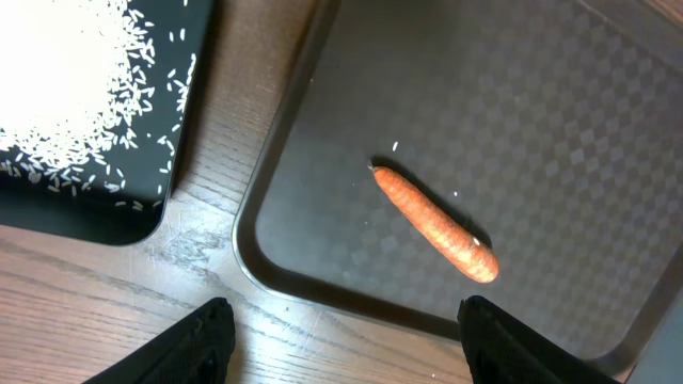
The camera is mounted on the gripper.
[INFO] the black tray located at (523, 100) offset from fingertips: 0.138 metres to the right, 0.019 metres up and 0.199 metres forward
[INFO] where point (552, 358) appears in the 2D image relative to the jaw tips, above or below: below
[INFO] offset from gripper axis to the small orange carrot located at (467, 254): 0.092 metres to the right and 0.083 metres down
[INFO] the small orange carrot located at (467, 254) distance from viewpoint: 0.259 metres
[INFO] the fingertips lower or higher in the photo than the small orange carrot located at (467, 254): lower
